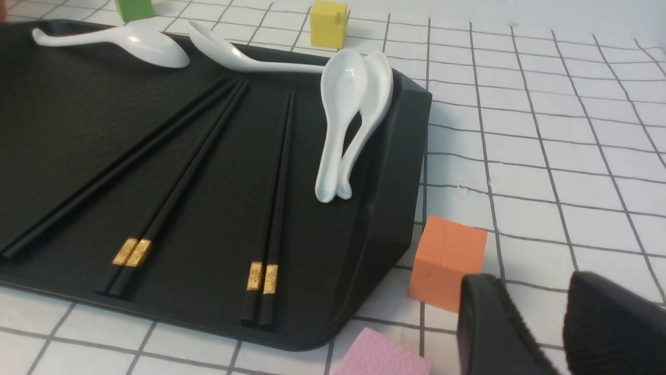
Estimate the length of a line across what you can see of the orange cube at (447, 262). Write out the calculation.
Real size ≈ 5.0 cm
Edge pixels: (435, 306), (459, 224)
Apparent size = √((459 − 435)² + (306 − 224)²) = 85 px
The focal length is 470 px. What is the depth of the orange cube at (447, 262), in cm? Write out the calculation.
Distance = focal length × real size / apparent size = 470 × 5.0 / 85 = 27.6 cm
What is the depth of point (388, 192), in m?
0.312
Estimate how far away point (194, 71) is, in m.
0.488
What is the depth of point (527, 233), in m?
0.336
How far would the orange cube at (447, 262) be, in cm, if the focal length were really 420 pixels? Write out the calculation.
Distance = focal length × real size / apparent size = 420 × 5.0 / 85 = 24.7 cm
